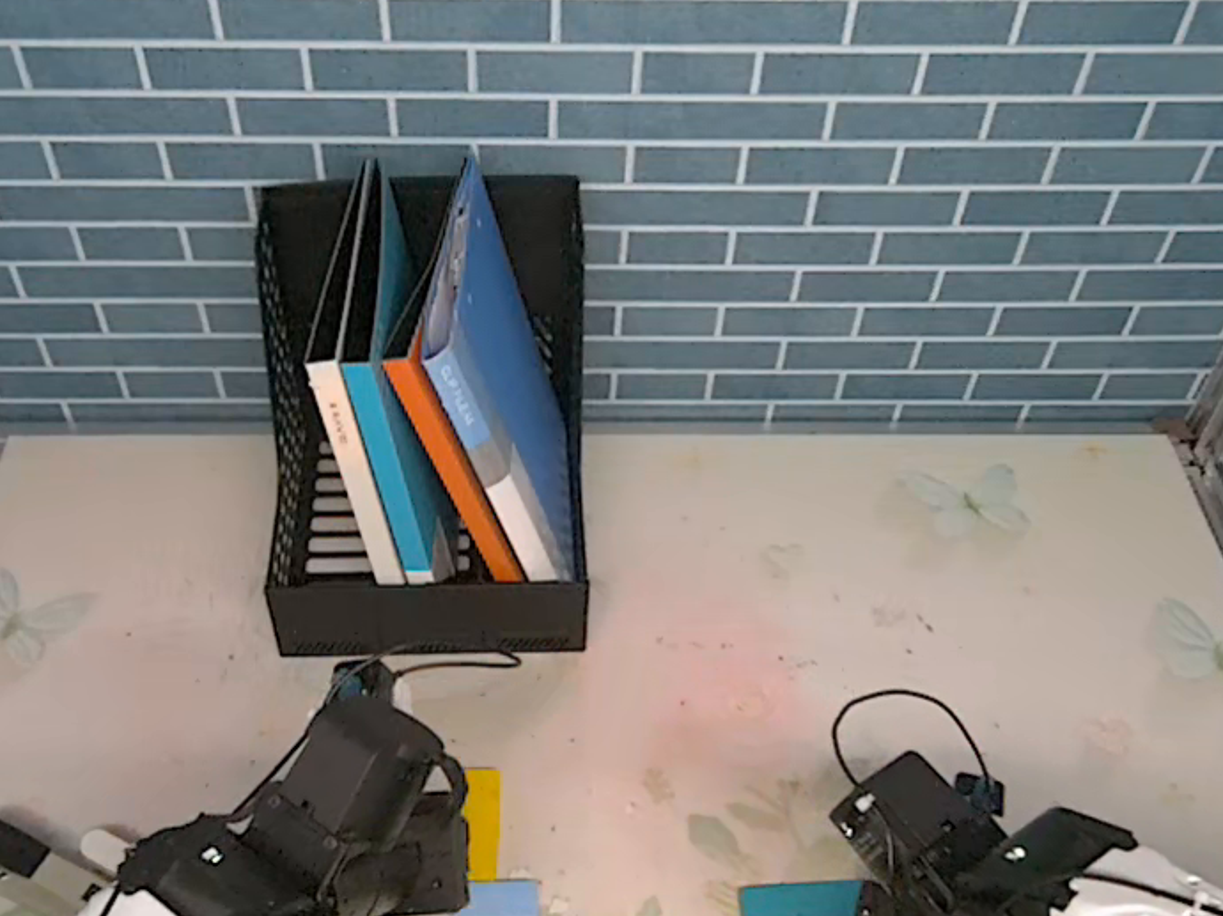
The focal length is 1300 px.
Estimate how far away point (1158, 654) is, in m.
1.092
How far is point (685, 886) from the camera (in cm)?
95.3
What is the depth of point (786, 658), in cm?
107.8
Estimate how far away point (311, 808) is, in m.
0.627
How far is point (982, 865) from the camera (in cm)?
64.8
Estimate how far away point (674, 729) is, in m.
1.059
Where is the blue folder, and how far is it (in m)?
(495, 374), 1.045 m
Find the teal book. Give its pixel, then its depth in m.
(394, 436), 0.898 m
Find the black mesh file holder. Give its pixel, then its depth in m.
(318, 582), 1.097 m
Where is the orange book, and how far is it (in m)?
(417, 390), 0.878 m
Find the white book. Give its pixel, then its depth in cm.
(334, 390), 86.0 cm
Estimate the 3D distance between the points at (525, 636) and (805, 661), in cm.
23.2
